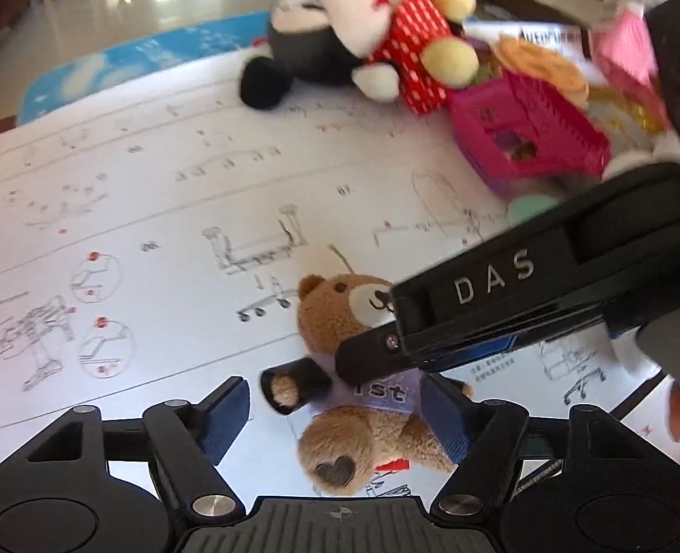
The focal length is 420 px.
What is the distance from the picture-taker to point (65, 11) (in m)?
1.424

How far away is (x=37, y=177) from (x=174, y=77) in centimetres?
14.2

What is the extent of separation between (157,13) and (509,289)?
6.191 ft

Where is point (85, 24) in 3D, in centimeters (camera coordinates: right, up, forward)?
(-109.8, 109.8, 132.7)

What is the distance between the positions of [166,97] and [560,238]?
31.4cm

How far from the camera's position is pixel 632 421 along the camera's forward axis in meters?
0.186

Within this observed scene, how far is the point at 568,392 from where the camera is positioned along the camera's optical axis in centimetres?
19.5

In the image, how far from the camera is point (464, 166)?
27.8 centimetres

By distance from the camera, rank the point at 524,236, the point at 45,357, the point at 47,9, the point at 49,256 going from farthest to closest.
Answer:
the point at 47,9, the point at 49,256, the point at 45,357, the point at 524,236

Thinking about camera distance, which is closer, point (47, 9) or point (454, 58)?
point (454, 58)

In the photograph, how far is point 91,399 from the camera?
0.550 ft

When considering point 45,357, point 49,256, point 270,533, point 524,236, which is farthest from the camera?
point 49,256

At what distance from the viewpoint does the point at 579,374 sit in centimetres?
20.1

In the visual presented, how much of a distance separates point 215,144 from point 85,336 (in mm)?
150

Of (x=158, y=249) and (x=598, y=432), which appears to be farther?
(x=158, y=249)

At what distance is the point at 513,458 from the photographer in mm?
73

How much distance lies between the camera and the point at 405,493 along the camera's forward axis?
0.535 ft

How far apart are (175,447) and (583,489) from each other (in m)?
0.078

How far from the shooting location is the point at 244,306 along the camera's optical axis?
0.204 meters

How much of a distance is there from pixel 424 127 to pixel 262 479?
0.845ft

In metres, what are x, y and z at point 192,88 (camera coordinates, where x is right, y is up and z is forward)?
(-0.118, 0.151, 0.299)

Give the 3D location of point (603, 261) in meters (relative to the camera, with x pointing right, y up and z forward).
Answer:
(0.047, 0.003, 0.064)

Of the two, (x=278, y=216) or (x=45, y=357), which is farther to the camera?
(x=278, y=216)
